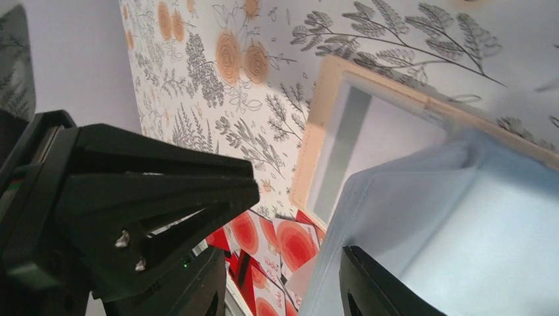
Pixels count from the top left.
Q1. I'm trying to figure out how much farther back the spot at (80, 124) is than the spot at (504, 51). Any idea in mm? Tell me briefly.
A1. I'd say 456 millimetres.

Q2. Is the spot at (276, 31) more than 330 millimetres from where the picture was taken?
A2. no

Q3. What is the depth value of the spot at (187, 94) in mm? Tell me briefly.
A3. It's about 325 millimetres away.

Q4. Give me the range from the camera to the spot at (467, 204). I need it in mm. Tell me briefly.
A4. That's 112 millimetres.

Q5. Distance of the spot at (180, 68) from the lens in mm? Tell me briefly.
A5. 320 millimetres or so.

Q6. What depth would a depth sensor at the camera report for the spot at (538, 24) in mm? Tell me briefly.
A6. I'd say 86 millimetres.

